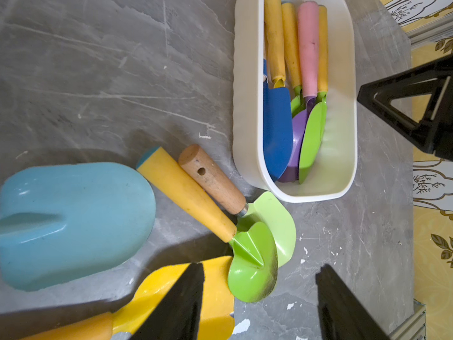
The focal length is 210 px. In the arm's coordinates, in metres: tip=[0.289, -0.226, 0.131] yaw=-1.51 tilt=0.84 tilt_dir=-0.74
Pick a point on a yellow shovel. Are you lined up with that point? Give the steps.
Yellow shovel: pixel (79, 336)
Spot straight below the gripper: (169, 223)
Error right in the image ≈ -0.061 m
Error up in the image ≈ -0.056 m
Image right, in the arm's axes = (cos(yaw), sin(yaw)) = (cos(-1.51), sin(-1.51)) = (0.061, -0.998)
Image up, in the arm's axes = (-sin(yaw), cos(yaw)) = (0.998, 0.061)
Move = error right · image right + error up · image up = -0.061 · (0.061, -0.998) + (-0.056) · (0.998, 0.061) = (-0.060, 0.057) m
Target = tip + move = (0.289, -0.226) + (-0.060, 0.057) = (0.229, -0.169) m
Length of the move = √((-0.060)² + 0.057²) = 0.083 m
Lined up (within 0.02 m)? 0.083 ≥ 0.02, so no
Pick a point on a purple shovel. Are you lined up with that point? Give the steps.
Purple shovel: pixel (308, 8)
Spot straight below the gripper: (169, 223)
Error right in the image ≈ 0.127 m
Error up in the image ≈ 0.217 m
Image right, in the arm's axes = (cos(yaw), sin(yaw)) = (cos(-1.51), sin(-1.51)) = (0.061, -0.998)
Image up, in the arm's axes = (-sin(yaw), cos(yaw)) = (0.998, 0.061)
Move = error right · image right + error up · image up = 0.127 · (0.061, -0.998) + 0.217 · (0.998, 0.061) = (0.224, -0.114) m
Target = tip + move = (0.289, -0.226) + (0.224, -0.114) = (0.513, -0.340) m
Length of the move = √(0.224² + (-0.114)²) = 0.251 m
Lined up (within 0.02 m)? 0.251 ≥ 0.02, so no
